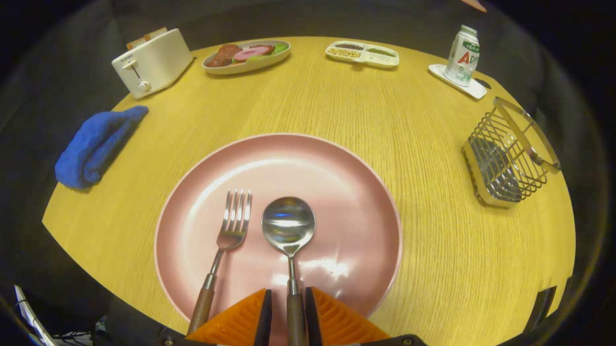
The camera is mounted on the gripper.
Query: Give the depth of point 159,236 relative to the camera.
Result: 14.6 cm
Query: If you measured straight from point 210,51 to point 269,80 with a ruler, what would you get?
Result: 40.0 cm
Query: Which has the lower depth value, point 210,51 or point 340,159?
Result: Point 340,159
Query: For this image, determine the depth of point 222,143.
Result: 24.8 cm
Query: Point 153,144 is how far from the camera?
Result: 25.7 cm
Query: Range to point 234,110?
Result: 29.1 cm
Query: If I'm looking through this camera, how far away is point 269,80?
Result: 34.5 cm
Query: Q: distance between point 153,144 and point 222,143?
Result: 12.6 cm
